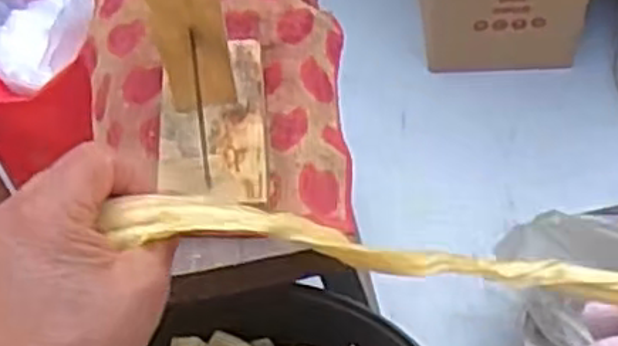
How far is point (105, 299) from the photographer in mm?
326

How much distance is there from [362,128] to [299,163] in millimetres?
595

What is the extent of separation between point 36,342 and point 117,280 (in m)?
0.037

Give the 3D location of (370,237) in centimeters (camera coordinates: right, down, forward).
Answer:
(7.3, 7.9, 107.1)

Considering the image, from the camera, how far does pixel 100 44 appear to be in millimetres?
676

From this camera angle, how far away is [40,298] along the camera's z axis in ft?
1.029

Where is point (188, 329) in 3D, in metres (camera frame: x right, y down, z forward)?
(-0.092, 0.119, 0.653)

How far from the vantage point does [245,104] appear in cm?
59.6

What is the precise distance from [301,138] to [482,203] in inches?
22.21

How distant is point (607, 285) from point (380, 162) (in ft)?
2.167

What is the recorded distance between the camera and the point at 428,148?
114.9 cm

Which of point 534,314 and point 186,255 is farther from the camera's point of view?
point 534,314

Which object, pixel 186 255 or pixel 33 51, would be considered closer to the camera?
pixel 186 255

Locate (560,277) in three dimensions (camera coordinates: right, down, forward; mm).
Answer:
(132, 55, 470)

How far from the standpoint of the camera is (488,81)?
1.225 m

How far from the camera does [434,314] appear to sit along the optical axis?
1001 millimetres

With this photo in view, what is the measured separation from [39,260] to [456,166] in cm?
87.2

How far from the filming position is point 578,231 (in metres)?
0.851

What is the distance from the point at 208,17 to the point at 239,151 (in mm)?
92

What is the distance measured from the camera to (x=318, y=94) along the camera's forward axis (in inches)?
24.40
